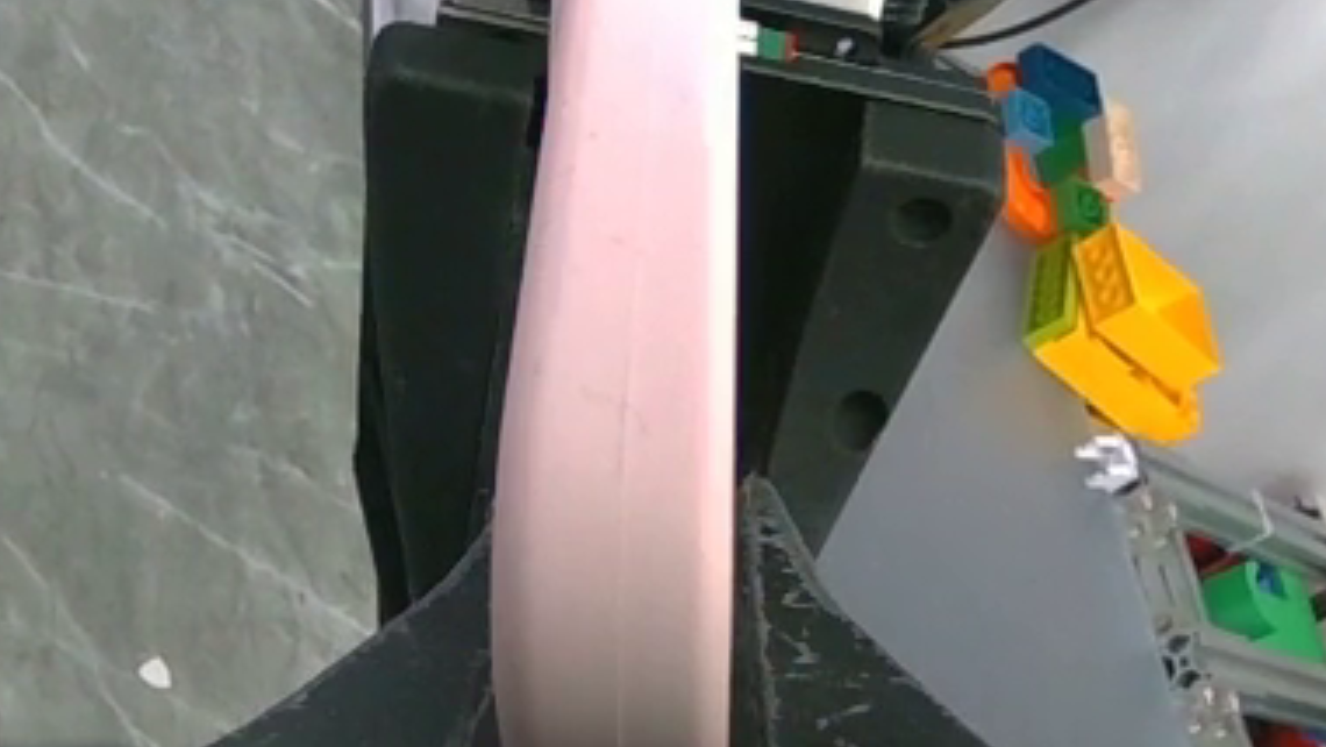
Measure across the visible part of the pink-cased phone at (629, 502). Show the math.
Actual size ≈ 1.2 cm
Edge pixels: (493, 501), (734, 503)
Size in pixels = sqrt((734 - 493)^2 + (503 - 501)^2) = 241 px
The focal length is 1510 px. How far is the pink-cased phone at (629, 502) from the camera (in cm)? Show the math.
Distance = focal length * actual size / size in pixels = 1510 * 1.2 / 241 = 7.5 cm
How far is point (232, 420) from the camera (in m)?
0.469
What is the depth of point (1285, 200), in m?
1.555
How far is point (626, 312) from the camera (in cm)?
8.1
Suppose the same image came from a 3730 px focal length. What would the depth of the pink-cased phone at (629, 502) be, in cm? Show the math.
Distance = focal length * actual size / size in pixels = 3730 * 1.2 / 241 = 18.6 cm
